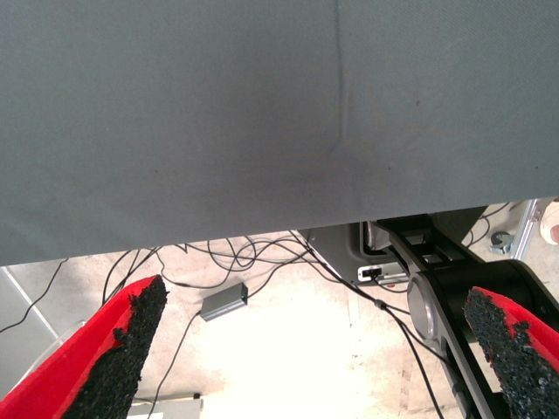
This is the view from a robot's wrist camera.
### how far apart the spot at pixel column 143, row 260 and the pale floor near column 288, row 350
approx. 2.7ft

### does the spot at pixel column 370, row 349 exceed 2ft in distance from the camera
yep

### Give the depth of the pale floor near column 288, row 350 relative to the camera.
approx. 5.5ft

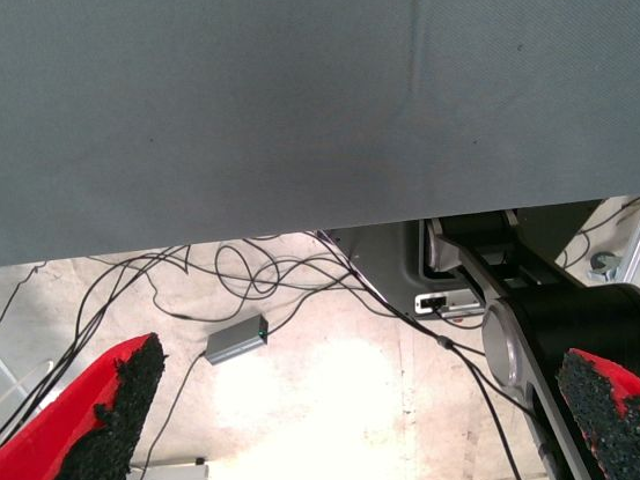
### how far apart the floor near column 314, row 433 and the spot at pixel column 256, row 127
approx. 5.8ft

### does the spot at pixel column 256, row 127 exceed 0.89ft in distance from the camera
nope

### Give the depth of the floor near column 314, row 433 relative to the camera.
approx. 5.9ft

